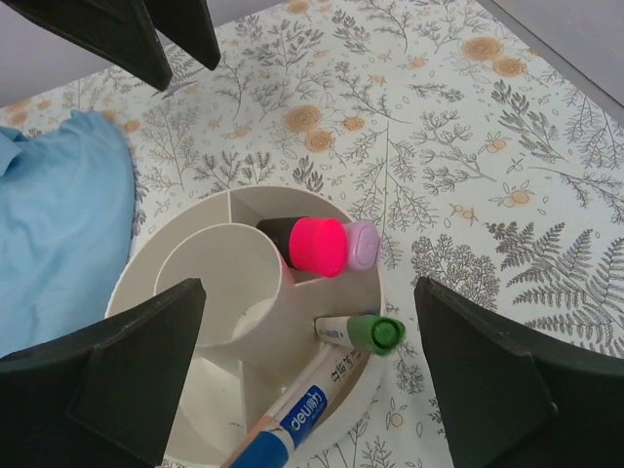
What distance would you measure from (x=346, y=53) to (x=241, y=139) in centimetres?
16.4

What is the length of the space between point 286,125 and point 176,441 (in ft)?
0.993

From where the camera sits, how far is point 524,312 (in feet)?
0.829

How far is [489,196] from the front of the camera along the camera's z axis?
304 millimetres

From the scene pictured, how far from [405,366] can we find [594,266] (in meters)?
0.147

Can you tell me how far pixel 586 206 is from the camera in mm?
283

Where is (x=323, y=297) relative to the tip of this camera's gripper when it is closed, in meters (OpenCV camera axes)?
(0.007, 0.011, 0.044)

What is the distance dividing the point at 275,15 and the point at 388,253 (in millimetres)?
400

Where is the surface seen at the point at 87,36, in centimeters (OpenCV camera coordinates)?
(-11.9, -10.7, 20.0)

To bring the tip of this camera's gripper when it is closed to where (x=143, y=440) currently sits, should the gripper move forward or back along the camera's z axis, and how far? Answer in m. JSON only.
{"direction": "back", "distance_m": 0.052}

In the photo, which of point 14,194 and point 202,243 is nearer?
point 202,243

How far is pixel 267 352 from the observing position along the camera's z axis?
0.175 meters

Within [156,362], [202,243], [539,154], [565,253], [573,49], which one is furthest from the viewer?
[573,49]

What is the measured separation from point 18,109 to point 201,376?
1.654ft

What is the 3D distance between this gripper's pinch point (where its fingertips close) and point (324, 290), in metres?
0.043

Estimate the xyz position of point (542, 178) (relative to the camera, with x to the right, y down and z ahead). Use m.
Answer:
(0.183, -0.047, 0.302)

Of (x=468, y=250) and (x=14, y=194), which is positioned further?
(x=14, y=194)

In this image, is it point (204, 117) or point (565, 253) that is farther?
point (204, 117)

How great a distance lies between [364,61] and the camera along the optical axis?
1.393 ft

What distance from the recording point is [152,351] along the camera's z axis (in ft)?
0.337

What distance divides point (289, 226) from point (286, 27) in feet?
1.314

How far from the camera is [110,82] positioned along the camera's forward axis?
51.2 cm

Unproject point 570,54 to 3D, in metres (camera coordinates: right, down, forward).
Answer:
(0.260, -0.185, 0.380)

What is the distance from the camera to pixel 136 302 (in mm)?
224

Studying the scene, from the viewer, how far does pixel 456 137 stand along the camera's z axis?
1.121 feet

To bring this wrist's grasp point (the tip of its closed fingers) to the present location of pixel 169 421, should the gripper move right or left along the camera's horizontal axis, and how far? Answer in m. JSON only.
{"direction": "left", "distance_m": 0.042}

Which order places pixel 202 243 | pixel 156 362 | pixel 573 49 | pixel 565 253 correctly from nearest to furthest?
1. pixel 156 362
2. pixel 202 243
3. pixel 565 253
4. pixel 573 49
